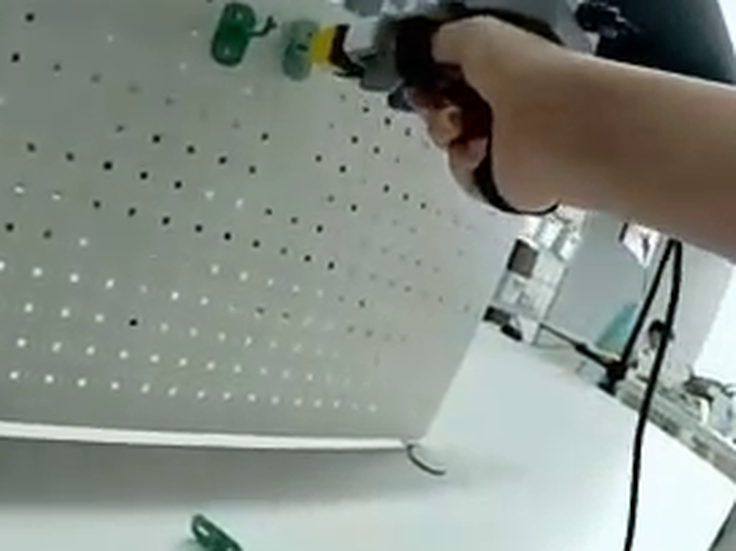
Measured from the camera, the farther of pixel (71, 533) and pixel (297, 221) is pixel (297, 221).
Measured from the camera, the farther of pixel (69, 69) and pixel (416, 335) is pixel (416, 335).
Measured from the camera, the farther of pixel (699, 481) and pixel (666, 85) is pixel (699, 481).
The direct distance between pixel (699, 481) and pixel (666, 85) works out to 143.7 cm.
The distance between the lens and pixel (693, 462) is 149.1 cm.
